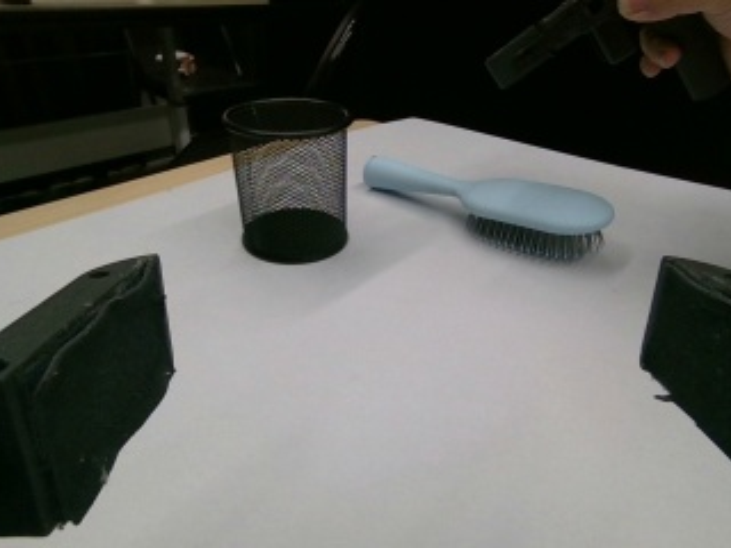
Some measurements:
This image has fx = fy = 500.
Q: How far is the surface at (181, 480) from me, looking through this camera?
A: 21.1 centimeters
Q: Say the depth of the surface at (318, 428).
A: 23.7 centimeters
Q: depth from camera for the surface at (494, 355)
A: 28.5 centimeters
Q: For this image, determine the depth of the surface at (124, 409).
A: 7.6 centimeters
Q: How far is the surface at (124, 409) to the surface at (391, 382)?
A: 19.8 centimeters
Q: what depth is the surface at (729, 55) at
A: 31.1 centimeters
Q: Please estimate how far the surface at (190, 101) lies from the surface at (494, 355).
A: 191.8 centimeters
